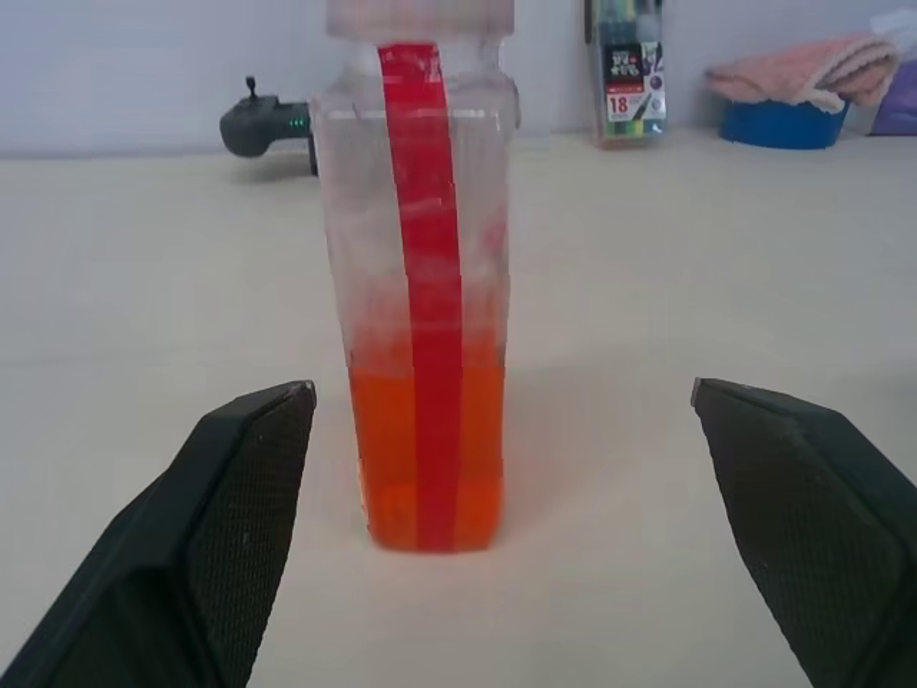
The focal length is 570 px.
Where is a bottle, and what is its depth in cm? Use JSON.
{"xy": [419, 118], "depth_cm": 12.2}
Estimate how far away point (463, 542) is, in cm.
17.6
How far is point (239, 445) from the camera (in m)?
0.072
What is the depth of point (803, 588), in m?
0.072
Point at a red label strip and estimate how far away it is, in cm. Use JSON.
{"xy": [411, 70], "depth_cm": 12.1}
